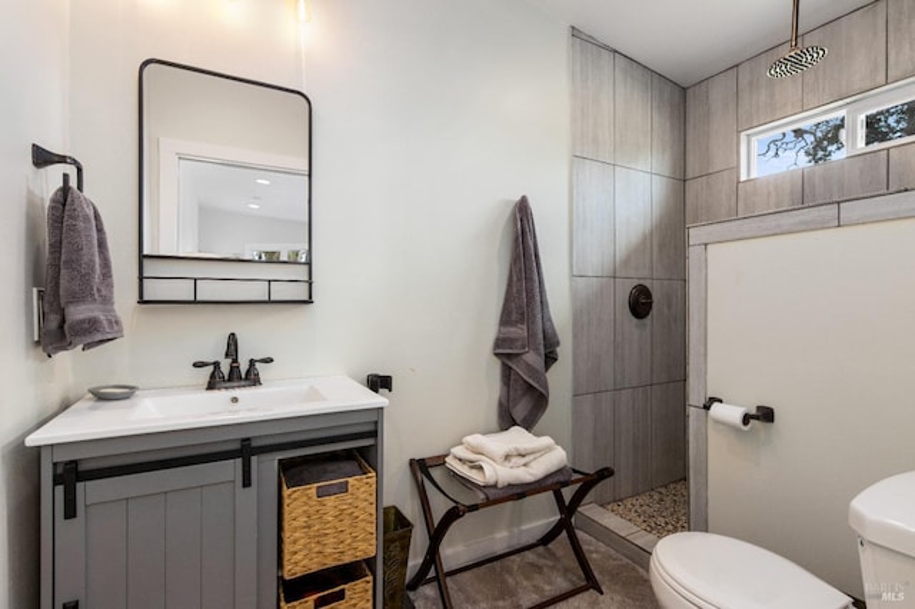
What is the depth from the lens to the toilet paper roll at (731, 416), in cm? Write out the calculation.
Edges: (707, 413), (750, 424)
Actual span parallel to the image plane ~ 17.2 cm
Span in pixels = sqrt((750 - 707)**2 + (424 - 413)**2) = 44 px
Focal length ~ 430 px
Depth = focal length * actual span / span in pixels = 430 * 17.2 / 44 = 168.1 cm
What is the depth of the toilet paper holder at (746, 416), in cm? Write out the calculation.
Edges: (702, 407), (774, 419)
Actual span parallel to the image plane ~ 28.2 cm
Span in pixels = sqrt((774 - 702)**2 + (419 - 407)**2) = 73 px
Depth = focal length * actual span / span in pixels = 430 * 28.2 / 73 = 166.1 cm
